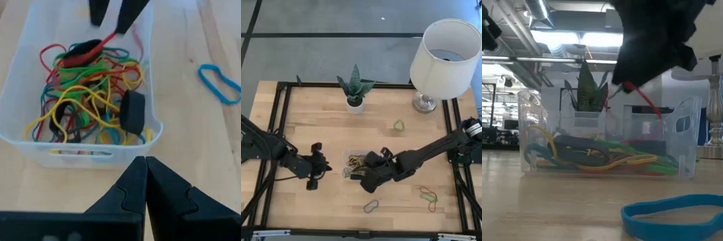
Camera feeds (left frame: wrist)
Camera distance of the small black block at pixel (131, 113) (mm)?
Approx. 241 mm.
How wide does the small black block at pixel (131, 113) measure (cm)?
Approx. 2.7 cm.
